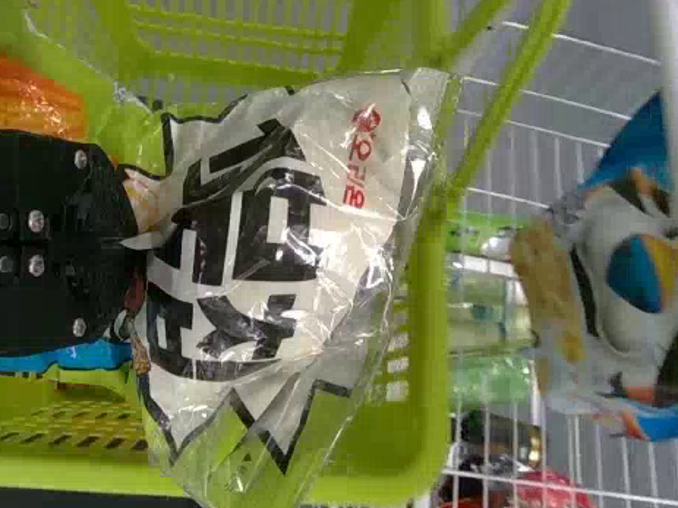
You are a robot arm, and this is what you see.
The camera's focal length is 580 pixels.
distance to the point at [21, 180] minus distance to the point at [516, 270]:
-40.1 cm
